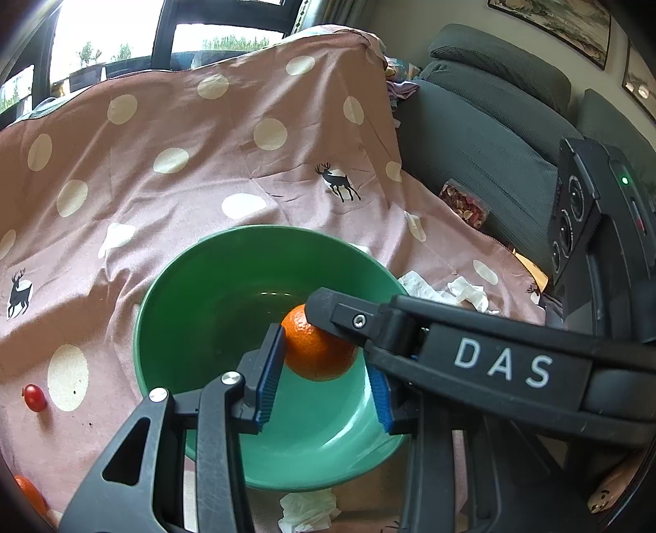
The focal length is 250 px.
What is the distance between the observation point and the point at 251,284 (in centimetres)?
22.8

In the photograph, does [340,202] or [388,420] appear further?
[340,202]

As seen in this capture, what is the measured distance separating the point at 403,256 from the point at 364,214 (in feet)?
0.38

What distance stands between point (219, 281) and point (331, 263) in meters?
0.10

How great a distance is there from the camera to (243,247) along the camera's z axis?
21.1 centimetres

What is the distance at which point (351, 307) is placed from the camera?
0.10m

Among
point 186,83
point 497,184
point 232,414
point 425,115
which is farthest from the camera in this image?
point 425,115

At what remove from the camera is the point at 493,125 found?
51.7 centimetres

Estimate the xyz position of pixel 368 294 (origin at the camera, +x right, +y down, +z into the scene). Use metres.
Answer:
(0.036, 0.024, 0.224)

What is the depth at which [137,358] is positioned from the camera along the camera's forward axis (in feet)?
0.35

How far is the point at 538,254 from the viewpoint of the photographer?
0.43m

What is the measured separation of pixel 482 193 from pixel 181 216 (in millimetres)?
611

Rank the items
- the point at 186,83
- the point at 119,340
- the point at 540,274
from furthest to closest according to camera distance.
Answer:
the point at 540,274, the point at 186,83, the point at 119,340

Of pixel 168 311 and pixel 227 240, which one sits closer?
pixel 168 311

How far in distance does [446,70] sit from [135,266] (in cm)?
100.1

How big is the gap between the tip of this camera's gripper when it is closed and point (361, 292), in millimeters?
102

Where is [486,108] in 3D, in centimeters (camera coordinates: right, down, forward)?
(48.3, -49.0, 54.1)

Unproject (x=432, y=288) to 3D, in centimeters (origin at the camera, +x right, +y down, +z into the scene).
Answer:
(15.3, 2.9, 34.8)

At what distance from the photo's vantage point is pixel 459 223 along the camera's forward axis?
50.0 centimetres

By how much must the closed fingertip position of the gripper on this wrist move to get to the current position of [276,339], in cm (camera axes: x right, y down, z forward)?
(-2.2, -0.5, -2.8)

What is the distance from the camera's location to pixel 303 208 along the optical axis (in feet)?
1.28

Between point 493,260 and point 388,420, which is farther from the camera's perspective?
point 493,260

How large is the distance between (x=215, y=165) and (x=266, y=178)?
97mm

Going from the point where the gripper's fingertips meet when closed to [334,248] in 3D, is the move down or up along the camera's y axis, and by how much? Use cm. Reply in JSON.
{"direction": "up", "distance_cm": 5.3}

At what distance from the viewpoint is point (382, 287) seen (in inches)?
8.36

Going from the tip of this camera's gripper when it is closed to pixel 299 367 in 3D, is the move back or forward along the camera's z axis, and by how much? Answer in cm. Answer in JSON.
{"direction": "back", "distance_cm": 2.0}

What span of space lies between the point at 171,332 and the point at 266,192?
28.8 cm
